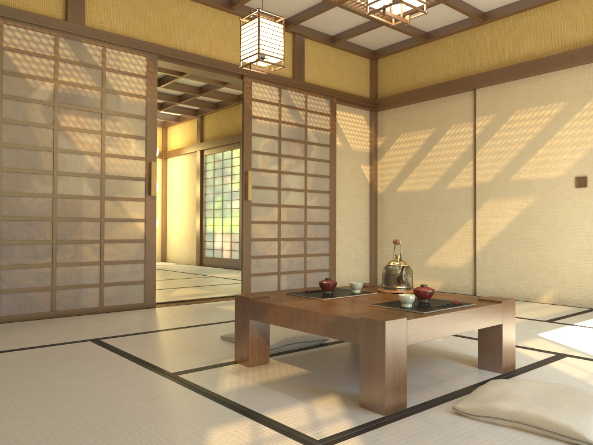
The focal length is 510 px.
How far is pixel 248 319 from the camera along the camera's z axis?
101 inches

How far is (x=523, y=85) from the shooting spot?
16.9ft

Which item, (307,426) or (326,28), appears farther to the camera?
(326,28)

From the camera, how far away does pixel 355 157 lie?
6.42 meters

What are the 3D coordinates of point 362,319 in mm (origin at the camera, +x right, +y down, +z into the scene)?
(255, 377, 1994)

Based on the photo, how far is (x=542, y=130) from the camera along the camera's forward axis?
501cm

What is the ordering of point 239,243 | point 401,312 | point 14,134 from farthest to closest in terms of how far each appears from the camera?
1. point 239,243
2. point 14,134
3. point 401,312

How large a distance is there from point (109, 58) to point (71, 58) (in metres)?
0.31

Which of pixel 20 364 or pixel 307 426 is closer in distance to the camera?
pixel 307 426

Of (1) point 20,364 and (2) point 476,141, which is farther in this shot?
(2) point 476,141

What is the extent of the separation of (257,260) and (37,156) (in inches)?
89.3

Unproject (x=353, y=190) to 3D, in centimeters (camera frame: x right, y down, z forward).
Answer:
(71, -39, 640)

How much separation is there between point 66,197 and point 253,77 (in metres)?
2.24

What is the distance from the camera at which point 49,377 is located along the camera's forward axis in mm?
2378

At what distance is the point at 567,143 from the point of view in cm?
484

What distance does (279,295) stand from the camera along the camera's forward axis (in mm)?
2713

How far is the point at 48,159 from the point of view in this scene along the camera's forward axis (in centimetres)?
401

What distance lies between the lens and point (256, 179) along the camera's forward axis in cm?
531

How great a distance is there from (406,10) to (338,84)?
3.54 meters

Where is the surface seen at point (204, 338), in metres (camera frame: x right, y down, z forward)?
(-0.58, 0.73, 3.24)

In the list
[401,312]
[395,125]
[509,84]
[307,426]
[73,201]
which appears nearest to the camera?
[307,426]

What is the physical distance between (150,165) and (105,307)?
1.28 meters

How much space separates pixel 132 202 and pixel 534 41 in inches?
164
